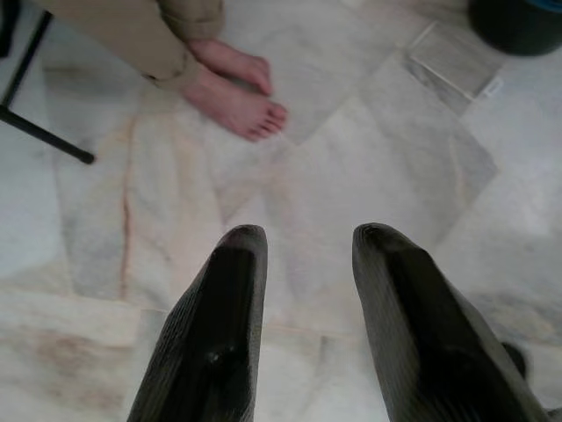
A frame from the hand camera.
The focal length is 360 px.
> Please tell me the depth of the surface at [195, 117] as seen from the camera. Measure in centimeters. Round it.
76 cm, roughly.
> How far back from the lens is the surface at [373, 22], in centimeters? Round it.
About 80 cm from the camera.
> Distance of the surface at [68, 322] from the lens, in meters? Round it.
Roughly 0.68 m from the viewpoint.
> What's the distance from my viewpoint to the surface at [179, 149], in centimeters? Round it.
It's 75 cm away.
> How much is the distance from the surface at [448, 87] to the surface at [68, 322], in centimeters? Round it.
90 cm or so.
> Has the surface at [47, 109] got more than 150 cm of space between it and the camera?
no
